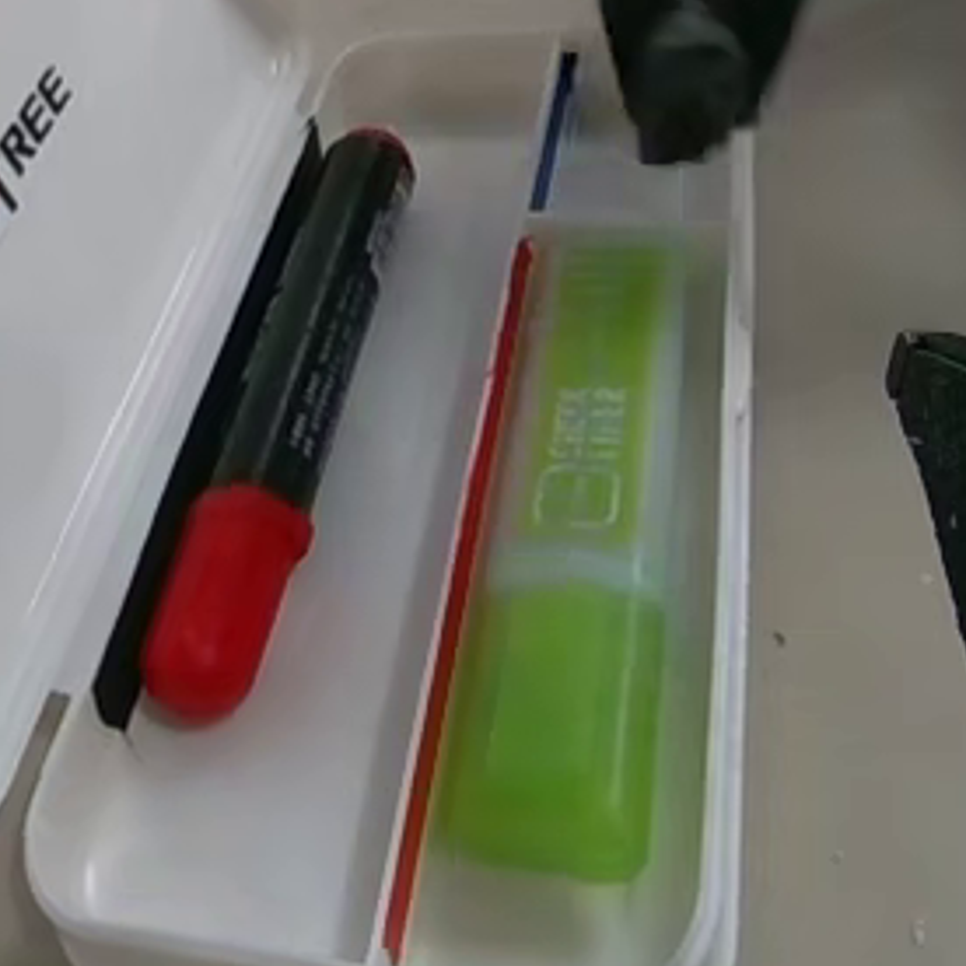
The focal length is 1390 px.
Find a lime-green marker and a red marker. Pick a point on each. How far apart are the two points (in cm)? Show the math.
Lime-green marker: at (558, 698), depth: about 18.1 cm
Red marker: at (246, 540), depth: about 21.0 cm
Difference across the image: about 4.5 cm
Depth difference = 21.0 - 18.1 = 2.9 cm
Straight-line distance = sqrt(difference across the image^2 + depth difference^2) = sqrt(4.5^2 + 2.9^2) = 5.4 cm
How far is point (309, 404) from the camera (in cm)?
23.1
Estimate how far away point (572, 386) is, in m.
0.22
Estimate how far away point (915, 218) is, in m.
0.25
